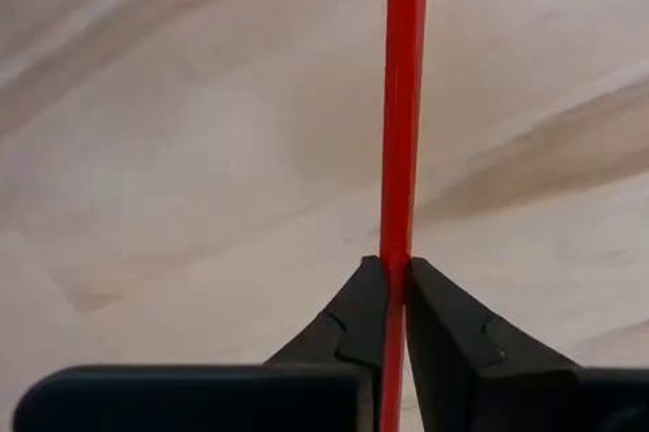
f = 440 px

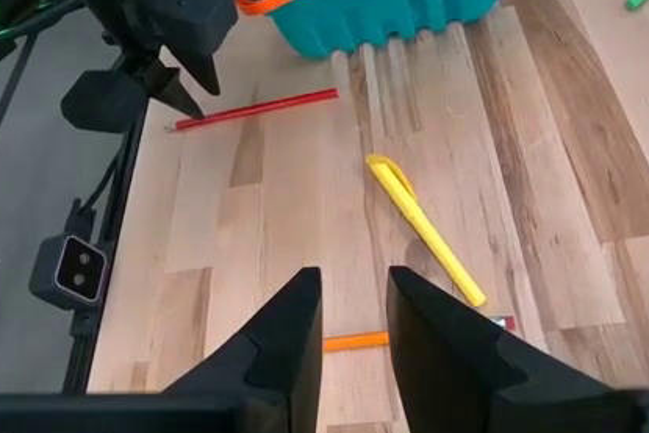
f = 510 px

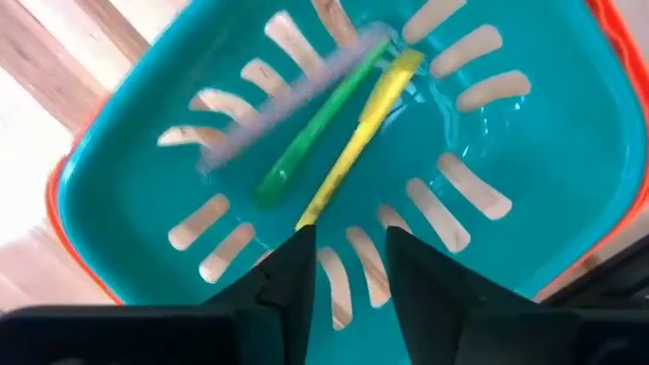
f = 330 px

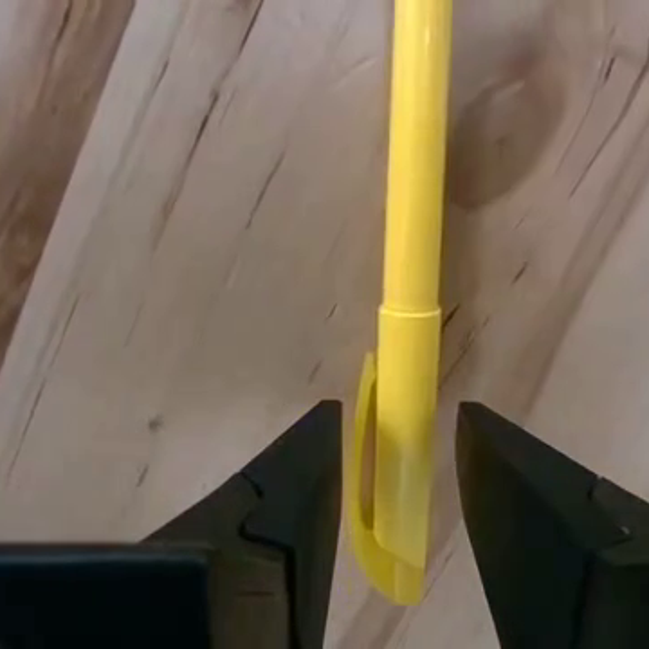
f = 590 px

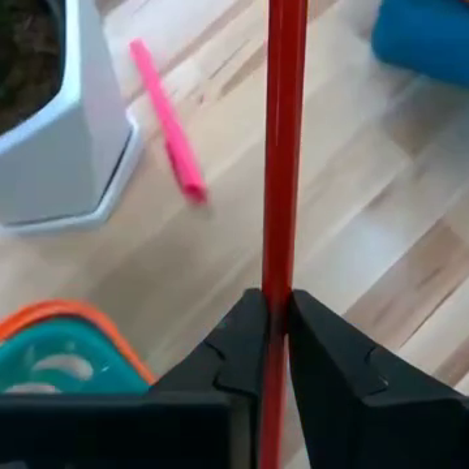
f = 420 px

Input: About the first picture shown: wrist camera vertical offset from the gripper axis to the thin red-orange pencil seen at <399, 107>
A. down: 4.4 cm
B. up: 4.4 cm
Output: B
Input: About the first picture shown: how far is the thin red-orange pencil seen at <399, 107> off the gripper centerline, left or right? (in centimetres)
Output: Left: 0.3 cm
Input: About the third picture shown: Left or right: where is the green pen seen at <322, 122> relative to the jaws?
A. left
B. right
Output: A
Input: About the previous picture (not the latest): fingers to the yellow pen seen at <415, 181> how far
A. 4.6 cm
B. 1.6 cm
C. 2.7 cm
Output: A
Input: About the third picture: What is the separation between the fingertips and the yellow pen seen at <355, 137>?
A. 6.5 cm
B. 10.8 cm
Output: B
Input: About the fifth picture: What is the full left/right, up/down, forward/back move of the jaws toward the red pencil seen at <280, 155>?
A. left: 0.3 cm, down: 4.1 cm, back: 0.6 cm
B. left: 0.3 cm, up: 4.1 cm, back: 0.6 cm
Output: B
